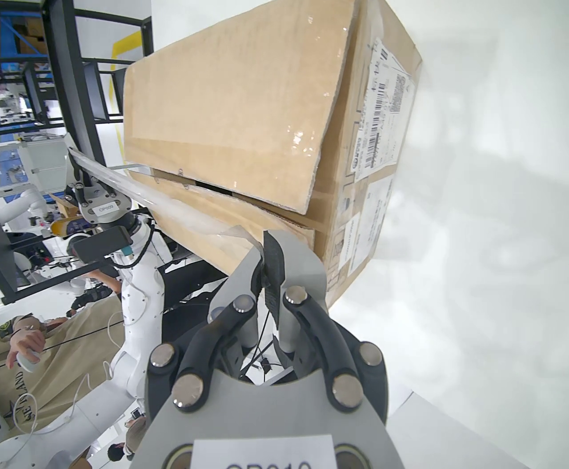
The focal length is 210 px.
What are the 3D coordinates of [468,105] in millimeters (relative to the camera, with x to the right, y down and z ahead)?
(185, -129, 181)

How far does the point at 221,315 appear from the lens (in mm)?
80

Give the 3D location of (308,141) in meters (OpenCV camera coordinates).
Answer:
(0.019, -0.056, 0.120)

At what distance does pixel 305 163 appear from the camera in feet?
0.403

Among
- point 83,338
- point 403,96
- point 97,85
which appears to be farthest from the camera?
point 97,85

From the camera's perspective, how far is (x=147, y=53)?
2.637 feet

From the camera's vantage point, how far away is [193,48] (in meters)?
0.166

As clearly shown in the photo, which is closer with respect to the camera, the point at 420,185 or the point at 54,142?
the point at 420,185

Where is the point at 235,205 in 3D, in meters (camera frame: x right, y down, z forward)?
(-0.032, -0.026, 0.169)

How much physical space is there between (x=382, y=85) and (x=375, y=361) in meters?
0.163

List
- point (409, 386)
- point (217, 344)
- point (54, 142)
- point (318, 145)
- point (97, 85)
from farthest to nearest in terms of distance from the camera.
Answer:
1. point (54, 142)
2. point (97, 85)
3. point (409, 386)
4. point (318, 145)
5. point (217, 344)

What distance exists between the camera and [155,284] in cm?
47.0

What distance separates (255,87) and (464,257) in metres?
0.278

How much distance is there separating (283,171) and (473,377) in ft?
1.238

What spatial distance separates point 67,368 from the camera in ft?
2.303

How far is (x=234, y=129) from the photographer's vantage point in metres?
0.154

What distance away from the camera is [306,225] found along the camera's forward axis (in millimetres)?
160

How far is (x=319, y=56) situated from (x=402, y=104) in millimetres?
118

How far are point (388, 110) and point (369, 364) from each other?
180 mm

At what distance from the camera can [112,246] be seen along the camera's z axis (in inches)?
11.81

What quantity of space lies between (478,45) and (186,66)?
26.1 centimetres
